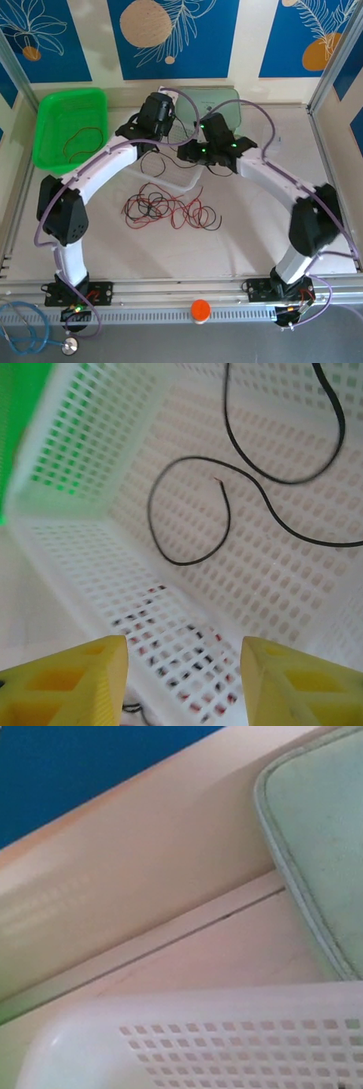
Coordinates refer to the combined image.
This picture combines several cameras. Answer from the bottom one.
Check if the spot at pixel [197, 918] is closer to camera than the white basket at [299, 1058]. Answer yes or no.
no
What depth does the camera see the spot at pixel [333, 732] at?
approximately 38.0 centimetres
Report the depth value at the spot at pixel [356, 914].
approximately 29.5 centimetres
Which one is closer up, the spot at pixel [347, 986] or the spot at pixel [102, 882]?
the spot at pixel [347, 986]
